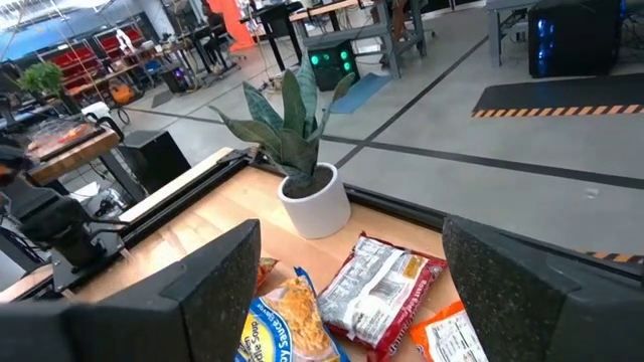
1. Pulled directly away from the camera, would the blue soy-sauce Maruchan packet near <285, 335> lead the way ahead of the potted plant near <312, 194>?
no
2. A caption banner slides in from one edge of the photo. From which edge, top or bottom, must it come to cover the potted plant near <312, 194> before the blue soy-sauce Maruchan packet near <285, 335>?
top
